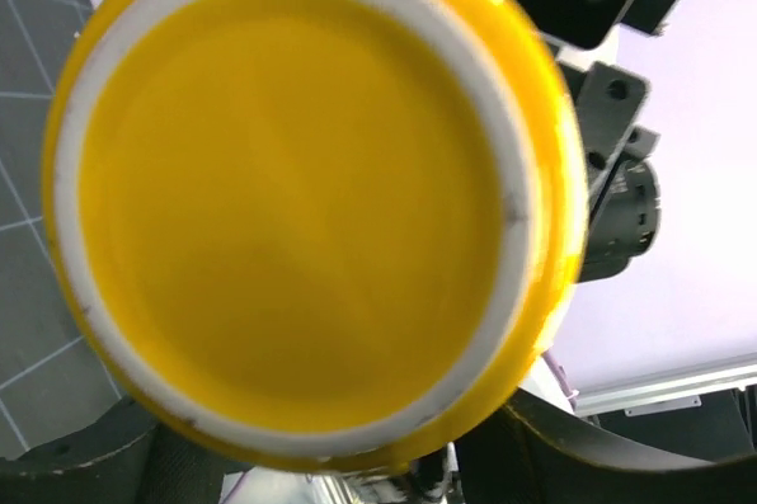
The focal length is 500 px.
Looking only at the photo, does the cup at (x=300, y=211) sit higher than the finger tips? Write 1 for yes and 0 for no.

1

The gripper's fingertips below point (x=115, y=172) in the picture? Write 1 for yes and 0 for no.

1

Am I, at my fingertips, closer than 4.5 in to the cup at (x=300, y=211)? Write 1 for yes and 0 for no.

1

